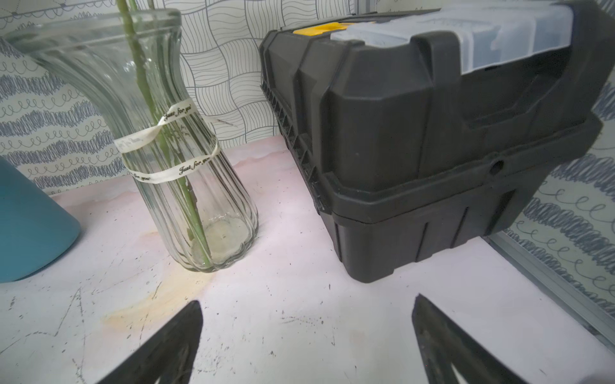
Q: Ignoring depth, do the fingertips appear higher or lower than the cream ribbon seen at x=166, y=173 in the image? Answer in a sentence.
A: The fingertips are lower in the image.
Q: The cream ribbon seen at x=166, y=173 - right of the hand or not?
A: No.
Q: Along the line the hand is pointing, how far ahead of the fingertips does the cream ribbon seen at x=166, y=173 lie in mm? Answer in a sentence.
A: Measured along the approach axis, the fingertips are short of the cream ribbon seen at x=166, y=173 by 95 millimeters.
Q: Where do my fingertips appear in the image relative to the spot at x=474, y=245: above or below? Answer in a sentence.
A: In the image, the fingertips are below the spot at x=474, y=245.
